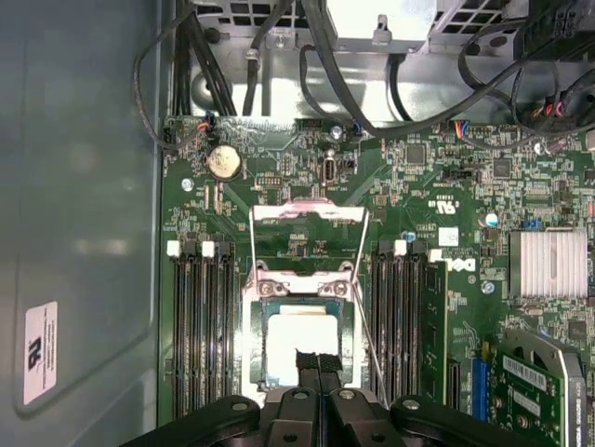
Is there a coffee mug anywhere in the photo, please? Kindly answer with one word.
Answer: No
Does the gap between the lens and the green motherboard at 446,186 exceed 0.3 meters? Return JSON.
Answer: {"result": false}
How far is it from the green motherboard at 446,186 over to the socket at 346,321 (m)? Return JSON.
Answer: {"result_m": 0.110}
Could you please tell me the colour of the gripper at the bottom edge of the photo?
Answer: The gripper is black.
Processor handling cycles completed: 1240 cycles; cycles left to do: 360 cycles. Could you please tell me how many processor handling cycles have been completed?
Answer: 1240 cycles
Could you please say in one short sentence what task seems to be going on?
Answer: The gripper seems to be working at the processor socket inside an open computer.
